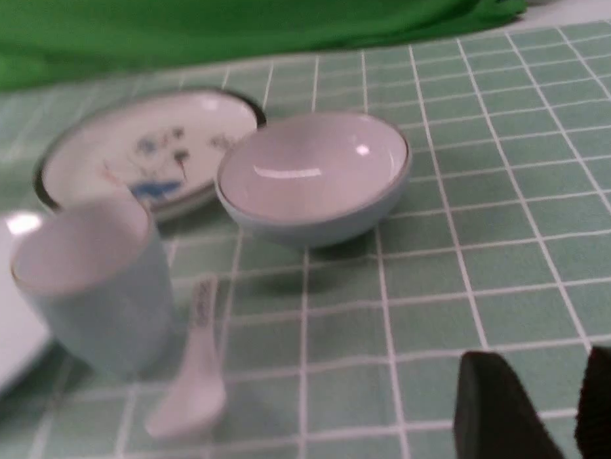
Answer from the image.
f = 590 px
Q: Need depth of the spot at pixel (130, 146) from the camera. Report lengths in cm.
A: 55 cm
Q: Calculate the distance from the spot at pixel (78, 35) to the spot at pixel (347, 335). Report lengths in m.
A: 0.50 m
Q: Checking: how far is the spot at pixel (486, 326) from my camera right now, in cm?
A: 32 cm
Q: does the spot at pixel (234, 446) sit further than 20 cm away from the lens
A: Yep
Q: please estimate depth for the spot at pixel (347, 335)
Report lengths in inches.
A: 13 in
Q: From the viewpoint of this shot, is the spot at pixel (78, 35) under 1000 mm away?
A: Yep
